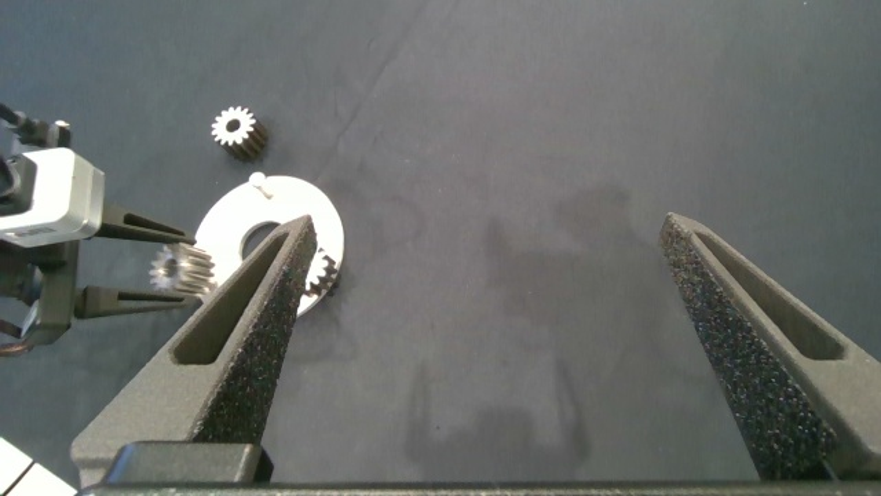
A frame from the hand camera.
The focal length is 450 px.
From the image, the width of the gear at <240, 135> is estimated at 50 mm.
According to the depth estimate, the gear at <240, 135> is 416 mm from the camera.
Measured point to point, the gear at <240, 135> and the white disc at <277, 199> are 72 mm apart.
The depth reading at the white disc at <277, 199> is 407 mm.
